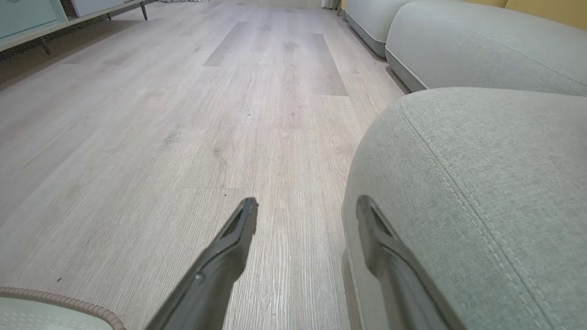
Prompt: Please report how much more distance separates the camera from the point at x=223, y=108 than from the seat @ x=486, y=208. Round it.
Response: 86 cm

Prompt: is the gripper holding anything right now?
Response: no, there's nothing between its fingers.

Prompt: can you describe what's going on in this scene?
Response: it's a low view across a pale wood-look floor, with a dark two-fingered gripper reaching in from the bottom. grey upholstered furniture runs along the right side, and a cabinet on thin legs stands at the upper left. part of a rounded, light-coloured item with a braided-looking edge shows in the bottom left corner.

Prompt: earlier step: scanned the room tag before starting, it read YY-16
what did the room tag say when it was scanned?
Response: it said YY-16

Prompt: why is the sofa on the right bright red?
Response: it's not red, it's grey

Prompt: depth of the point at x=234, y=67
Round it.
Response: 140 cm

